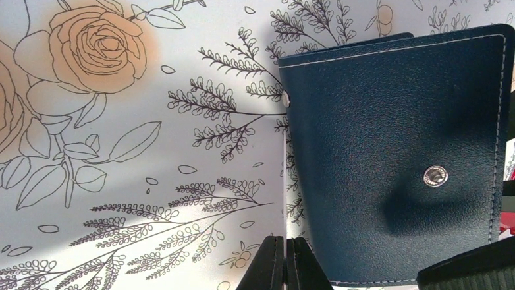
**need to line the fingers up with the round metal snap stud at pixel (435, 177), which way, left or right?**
Right.

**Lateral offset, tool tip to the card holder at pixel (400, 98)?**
Right: 4.1 centimeters.

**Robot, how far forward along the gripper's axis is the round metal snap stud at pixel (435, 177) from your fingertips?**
~2.4 centimeters.

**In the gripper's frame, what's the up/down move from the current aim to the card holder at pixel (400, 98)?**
Up: 4.5 centimeters.

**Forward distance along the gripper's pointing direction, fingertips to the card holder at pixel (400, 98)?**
~2.8 centimeters.

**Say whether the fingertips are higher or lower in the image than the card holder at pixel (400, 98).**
Lower.

